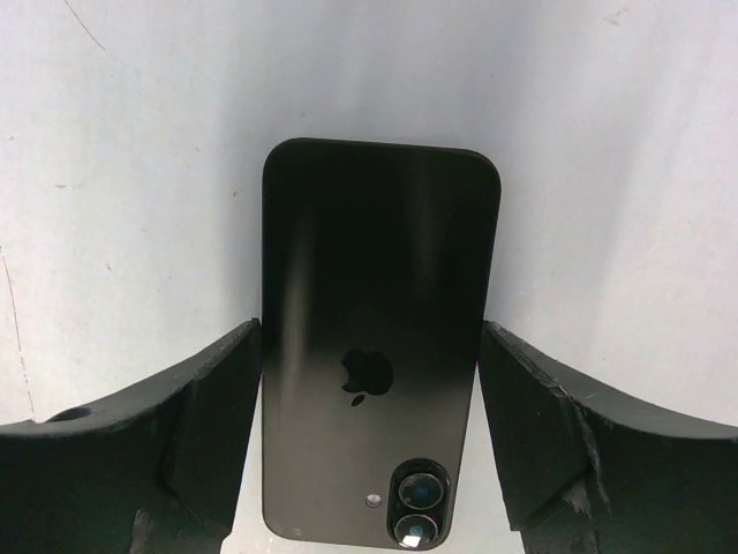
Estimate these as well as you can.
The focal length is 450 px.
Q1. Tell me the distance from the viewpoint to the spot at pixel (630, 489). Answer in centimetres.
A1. 6.2

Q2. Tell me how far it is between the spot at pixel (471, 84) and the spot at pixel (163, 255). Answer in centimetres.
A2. 11.2

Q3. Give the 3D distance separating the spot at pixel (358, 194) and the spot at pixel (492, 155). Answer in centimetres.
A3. 4.3

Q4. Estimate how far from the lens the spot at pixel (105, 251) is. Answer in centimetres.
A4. 15.0

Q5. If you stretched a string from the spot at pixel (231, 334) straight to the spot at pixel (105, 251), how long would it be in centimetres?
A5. 5.9

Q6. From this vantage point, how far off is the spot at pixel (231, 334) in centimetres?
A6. 13.0

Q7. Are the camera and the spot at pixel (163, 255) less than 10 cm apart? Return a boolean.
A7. False

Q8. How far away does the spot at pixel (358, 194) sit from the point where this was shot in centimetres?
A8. 13.7

